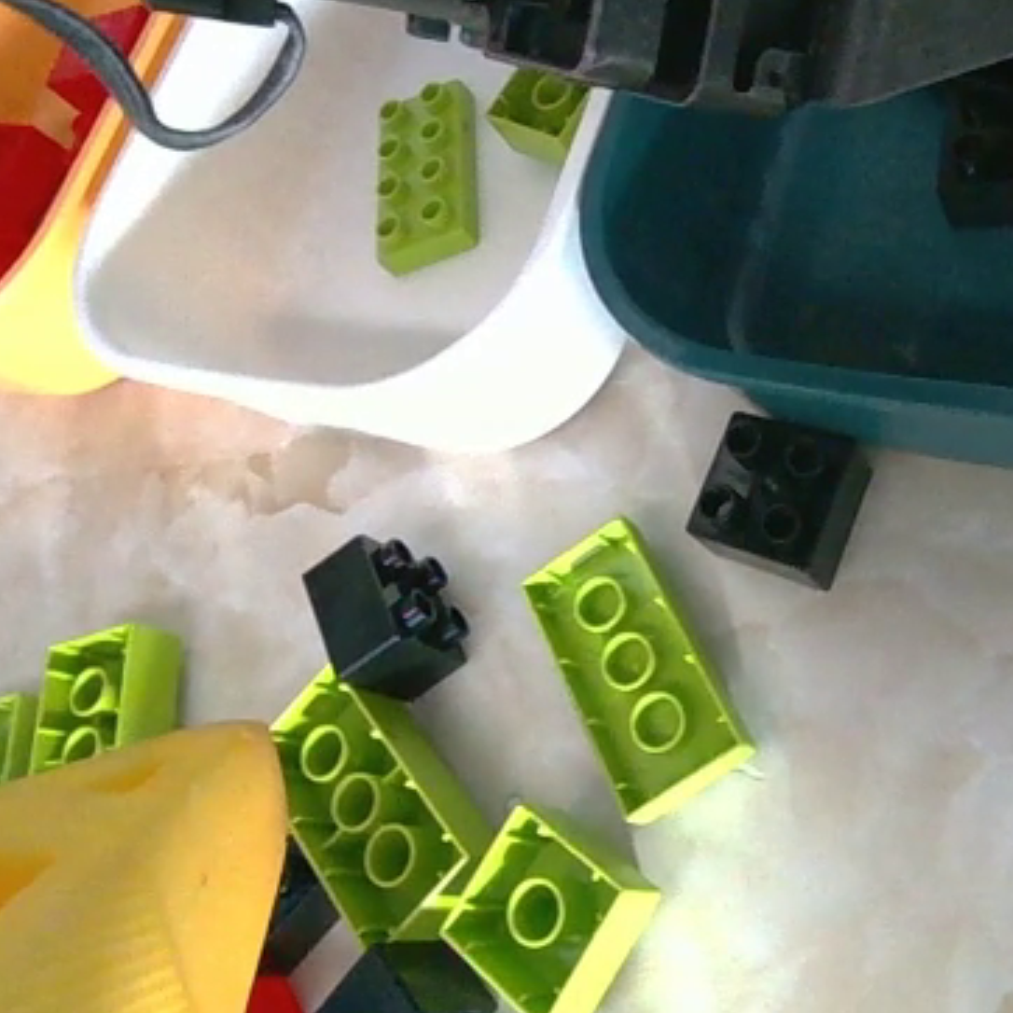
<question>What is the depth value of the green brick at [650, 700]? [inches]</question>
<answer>I'd say 9.7 inches.</answer>
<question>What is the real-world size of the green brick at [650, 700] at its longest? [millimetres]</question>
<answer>65 millimetres end to end.</answer>
